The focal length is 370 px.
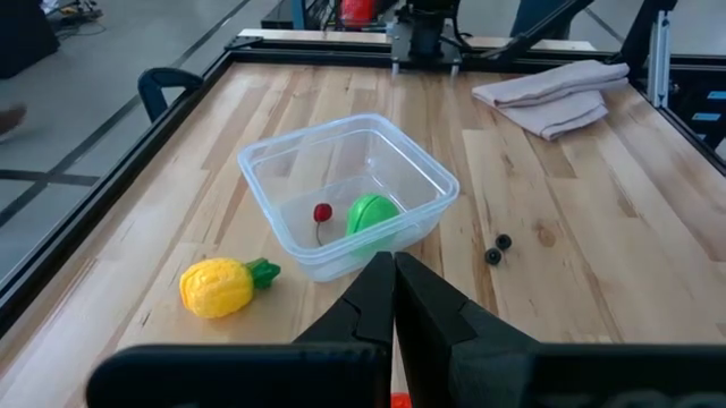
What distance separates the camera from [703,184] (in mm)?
441

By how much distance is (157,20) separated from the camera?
3.824 metres

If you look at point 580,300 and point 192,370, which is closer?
point 192,370

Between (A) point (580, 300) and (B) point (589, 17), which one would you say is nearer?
(A) point (580, 300)

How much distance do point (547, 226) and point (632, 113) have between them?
32.5 centimetres

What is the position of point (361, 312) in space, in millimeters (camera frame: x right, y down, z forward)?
(-1, 19, 68)

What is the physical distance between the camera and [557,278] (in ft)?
1.117

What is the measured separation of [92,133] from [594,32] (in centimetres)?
397.5

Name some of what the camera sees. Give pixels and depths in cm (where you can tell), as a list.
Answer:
- tiny red cherry (321, 212): 38.5 cm
- green fruit (372, 212): 34.0 cm
- tupperware (263, 161)

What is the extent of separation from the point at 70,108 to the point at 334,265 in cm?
303.6

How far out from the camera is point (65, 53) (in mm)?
3201

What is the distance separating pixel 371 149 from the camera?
448 mm

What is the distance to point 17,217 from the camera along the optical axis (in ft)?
5.604

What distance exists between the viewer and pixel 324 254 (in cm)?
29.3

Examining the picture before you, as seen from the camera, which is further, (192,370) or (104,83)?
(104,83)

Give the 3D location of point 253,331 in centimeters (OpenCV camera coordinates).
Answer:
(-9.2, 10.2, 30.0)

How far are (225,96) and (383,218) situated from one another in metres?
0.405

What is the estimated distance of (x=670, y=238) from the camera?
37.7cm
